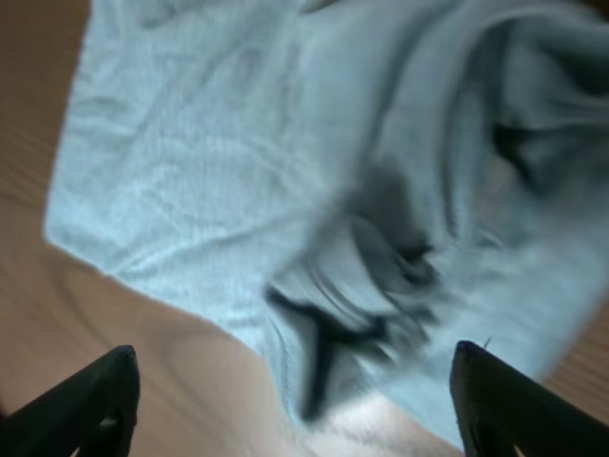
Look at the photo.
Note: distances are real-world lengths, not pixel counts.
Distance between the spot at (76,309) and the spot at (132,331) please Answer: Straight line: 4.9 centimetres.
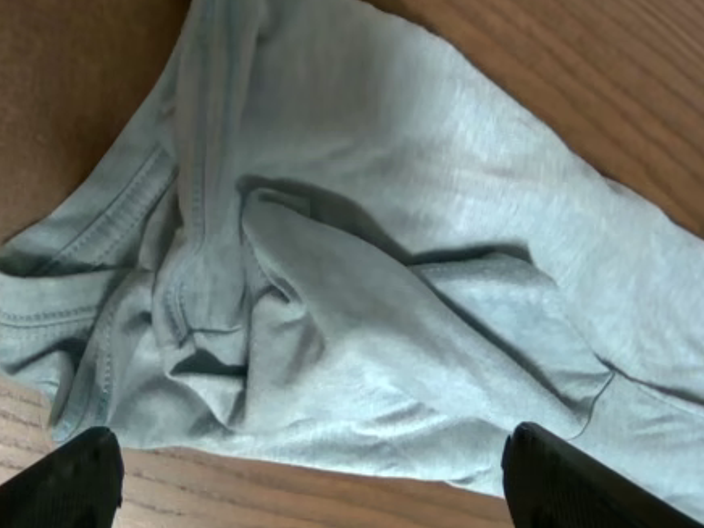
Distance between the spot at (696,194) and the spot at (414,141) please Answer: Straight line: 18.8 centimetres.
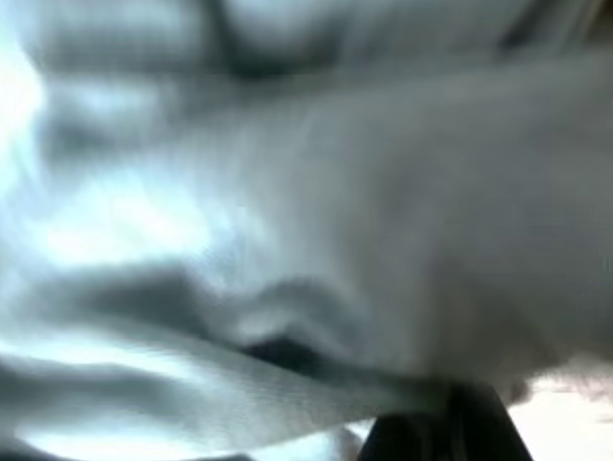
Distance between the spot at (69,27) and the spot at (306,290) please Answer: Straight line: 5.8 centimetres.
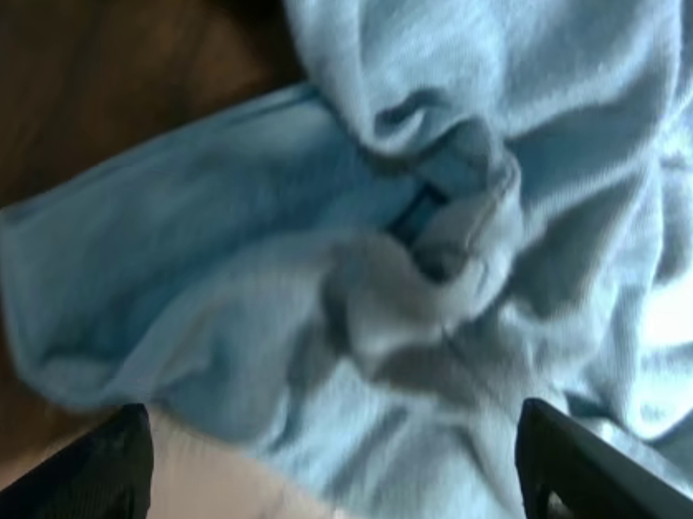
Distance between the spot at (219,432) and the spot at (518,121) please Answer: Straight line: 9.5 centimetres.
